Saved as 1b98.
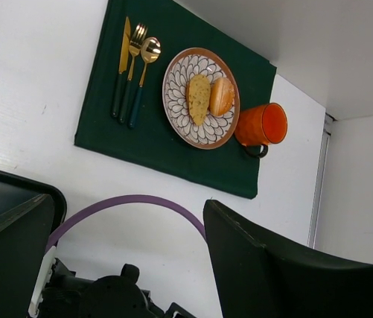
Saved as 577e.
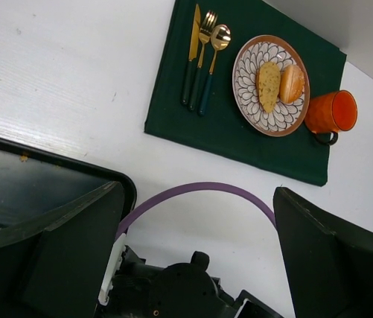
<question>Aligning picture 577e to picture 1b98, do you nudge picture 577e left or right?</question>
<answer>left</answer>
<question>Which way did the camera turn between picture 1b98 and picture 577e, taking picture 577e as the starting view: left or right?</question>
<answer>right</answer>
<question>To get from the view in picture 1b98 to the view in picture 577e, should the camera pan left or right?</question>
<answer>left</answer>
